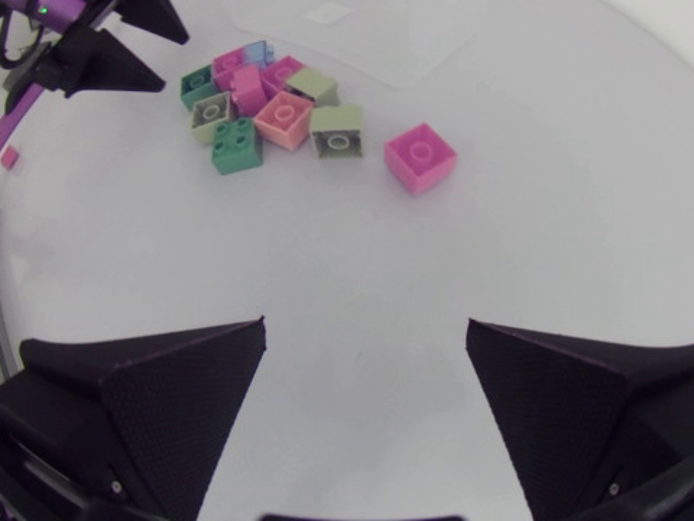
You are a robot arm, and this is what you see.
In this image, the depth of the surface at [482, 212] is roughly 0.188 metres.
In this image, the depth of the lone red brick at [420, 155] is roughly 0.188 metres.
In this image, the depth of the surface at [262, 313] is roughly 0.184 metres.
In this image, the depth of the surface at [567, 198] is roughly 0.183 metres.
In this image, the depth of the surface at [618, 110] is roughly 0.202 metres.
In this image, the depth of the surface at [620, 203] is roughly 0.177 metres.
